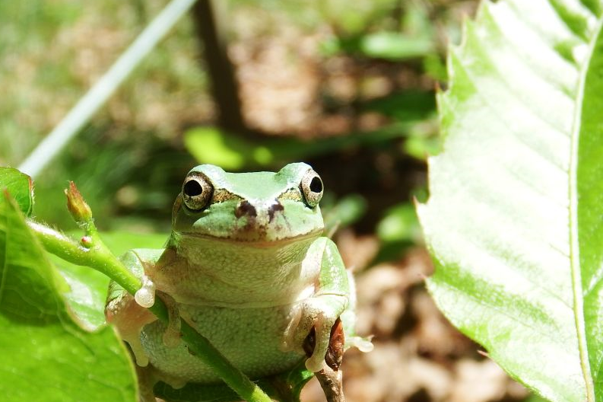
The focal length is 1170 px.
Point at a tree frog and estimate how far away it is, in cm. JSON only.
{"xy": [236, 280], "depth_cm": 12.7}
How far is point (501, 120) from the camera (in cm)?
14.0
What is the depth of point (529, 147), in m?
0.14
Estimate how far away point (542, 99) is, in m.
0.14
